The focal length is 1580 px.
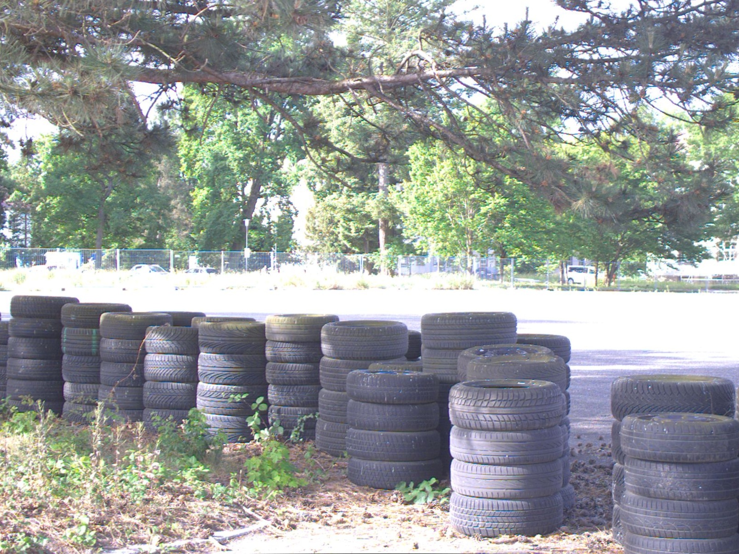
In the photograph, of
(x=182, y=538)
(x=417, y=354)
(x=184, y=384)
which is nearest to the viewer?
(x=182, y=538)

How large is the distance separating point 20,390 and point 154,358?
1.72 metres

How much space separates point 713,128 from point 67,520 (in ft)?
16.6

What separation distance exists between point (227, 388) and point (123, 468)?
7.11ft

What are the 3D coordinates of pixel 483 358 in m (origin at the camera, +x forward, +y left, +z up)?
(10.11, -0.73, -0.51)

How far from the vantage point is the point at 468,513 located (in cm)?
867

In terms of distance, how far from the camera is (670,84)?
34.3ft

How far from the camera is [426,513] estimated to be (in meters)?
9.57

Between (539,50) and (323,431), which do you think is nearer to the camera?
(539,50)

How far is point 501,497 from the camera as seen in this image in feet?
28.0

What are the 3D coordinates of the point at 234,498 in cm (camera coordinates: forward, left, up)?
(904, 77, -126)

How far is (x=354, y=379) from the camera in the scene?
462 inches

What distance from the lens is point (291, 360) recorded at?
12222 mm

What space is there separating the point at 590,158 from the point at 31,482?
15.6ft

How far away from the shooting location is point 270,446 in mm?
12225

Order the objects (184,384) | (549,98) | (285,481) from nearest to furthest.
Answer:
(285,481) → (549,98) → (184,384)

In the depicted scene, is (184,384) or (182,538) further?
(184,384)

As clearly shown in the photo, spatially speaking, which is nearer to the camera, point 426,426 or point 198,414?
point 426,426

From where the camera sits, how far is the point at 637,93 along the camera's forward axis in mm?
10105

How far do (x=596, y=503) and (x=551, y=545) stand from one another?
139 centimetres

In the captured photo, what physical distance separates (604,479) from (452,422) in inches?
47.3

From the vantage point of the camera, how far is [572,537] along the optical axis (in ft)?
28.1

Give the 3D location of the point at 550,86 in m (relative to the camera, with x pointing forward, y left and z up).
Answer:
(10.62, -1.22, 1.27)
